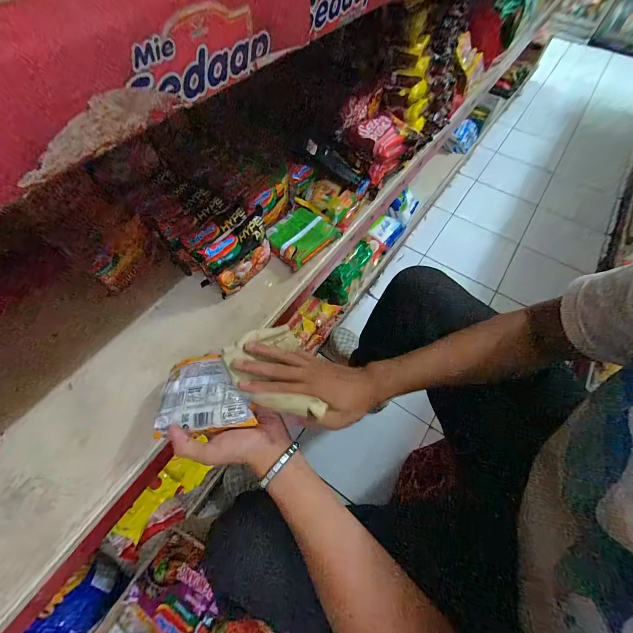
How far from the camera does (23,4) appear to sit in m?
0.121

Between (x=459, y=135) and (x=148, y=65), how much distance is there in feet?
5.781

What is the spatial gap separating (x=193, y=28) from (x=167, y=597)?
637 millimetres

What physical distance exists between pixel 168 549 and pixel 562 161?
2562 millimetres

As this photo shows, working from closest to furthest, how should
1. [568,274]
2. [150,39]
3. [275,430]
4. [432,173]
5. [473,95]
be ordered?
[150,39] → [275,430] → [473,95] → [568,274] → [432,173]

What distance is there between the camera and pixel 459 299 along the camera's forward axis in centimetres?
55.7

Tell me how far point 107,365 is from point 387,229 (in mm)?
977

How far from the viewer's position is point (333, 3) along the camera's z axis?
258 mm

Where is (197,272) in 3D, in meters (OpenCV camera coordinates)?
(-0.217, -0.081, 0.558)

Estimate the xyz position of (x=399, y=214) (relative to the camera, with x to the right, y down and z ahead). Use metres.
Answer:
(0.323, -0.399, 1.189)

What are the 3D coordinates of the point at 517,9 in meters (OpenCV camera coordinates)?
(0.757, -1.157, 1.146)

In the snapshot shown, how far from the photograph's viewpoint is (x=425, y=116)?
0.713 m

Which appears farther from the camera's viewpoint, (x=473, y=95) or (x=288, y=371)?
(x=473, y=95)

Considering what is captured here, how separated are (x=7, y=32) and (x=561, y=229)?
2.029 meters

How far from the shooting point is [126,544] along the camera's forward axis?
51.6 centimetres

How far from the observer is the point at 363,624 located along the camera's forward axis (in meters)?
0.264

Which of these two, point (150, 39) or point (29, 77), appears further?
point (150, 39)

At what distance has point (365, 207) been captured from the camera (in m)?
0.685

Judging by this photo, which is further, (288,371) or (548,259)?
(548,259)

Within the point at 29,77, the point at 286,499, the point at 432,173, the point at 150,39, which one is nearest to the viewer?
the point at 29,77

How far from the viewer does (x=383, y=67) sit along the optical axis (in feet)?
1.967

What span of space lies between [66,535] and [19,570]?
0.054 meters

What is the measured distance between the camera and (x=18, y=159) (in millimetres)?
143
